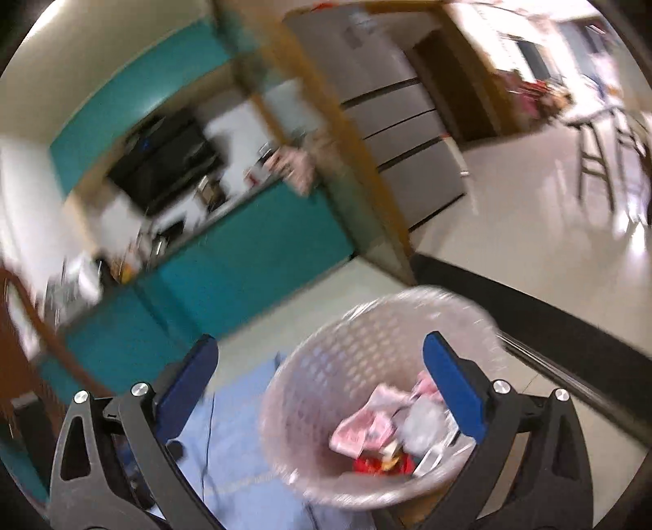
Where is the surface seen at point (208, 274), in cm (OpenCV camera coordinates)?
(-77.0, 6.3, 157.1)

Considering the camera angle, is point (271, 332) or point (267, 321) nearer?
point (271, 332)

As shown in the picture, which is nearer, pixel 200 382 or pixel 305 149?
pixel 200 382

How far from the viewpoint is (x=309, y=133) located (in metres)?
1.138

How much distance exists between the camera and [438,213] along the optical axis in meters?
1.698

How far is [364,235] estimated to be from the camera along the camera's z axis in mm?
1337

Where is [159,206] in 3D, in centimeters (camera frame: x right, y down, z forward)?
(-137.2, -49.4, 175.5)

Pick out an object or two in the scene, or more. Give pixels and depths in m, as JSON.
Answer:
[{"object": "grey fridge", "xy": [390, 106], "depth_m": 1.392}, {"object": "white basket", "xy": [366, 367], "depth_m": 0.379}]

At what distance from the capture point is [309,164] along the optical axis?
149.2 cm

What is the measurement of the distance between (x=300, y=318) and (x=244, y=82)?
72.45 inches

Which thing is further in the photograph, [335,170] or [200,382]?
[335,170]

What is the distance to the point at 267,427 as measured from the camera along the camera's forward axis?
24.0 centimetres

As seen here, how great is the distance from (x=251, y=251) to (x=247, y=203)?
1.036 feet

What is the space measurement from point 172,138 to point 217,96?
1.970ft

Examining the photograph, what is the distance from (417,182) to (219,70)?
1.690 m

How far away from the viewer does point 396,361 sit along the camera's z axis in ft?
1.200

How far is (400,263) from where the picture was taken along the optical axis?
1.088 m

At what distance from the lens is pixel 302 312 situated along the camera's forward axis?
59.38 inches
